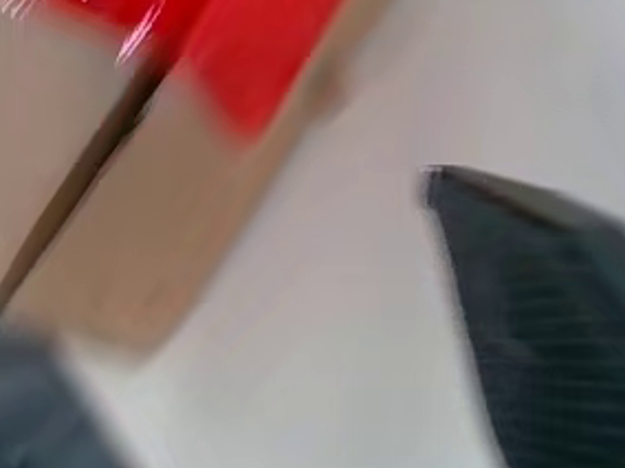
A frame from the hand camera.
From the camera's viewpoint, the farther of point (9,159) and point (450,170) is point (9,159).
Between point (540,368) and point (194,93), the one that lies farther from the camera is point (194,93).
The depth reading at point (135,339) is 0.19 meters.
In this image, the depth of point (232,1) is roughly 0.14 meters.
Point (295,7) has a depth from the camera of 0.16 meters.
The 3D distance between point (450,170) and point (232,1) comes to 0.06 meters.
